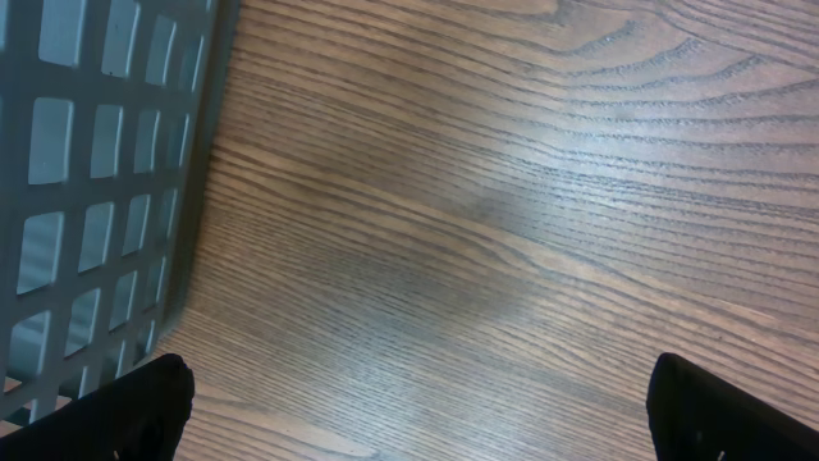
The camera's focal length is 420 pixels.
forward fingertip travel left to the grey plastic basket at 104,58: 3.3 inches
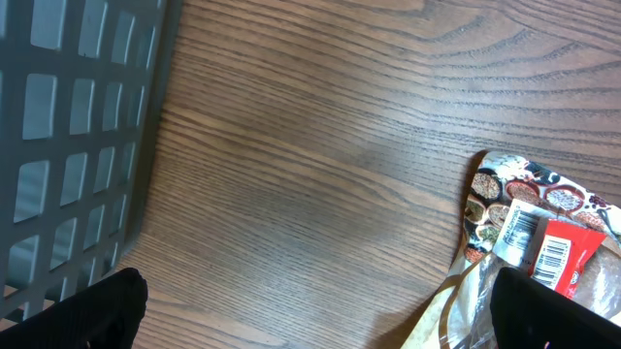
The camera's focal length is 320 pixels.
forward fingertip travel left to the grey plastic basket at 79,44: 2.9 inches
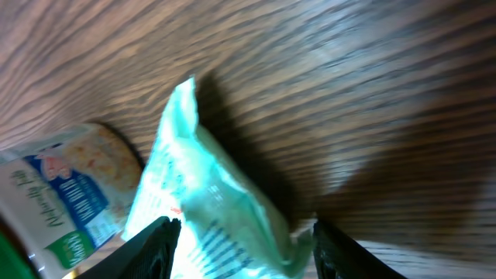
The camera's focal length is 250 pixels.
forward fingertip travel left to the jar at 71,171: 1.0 inches
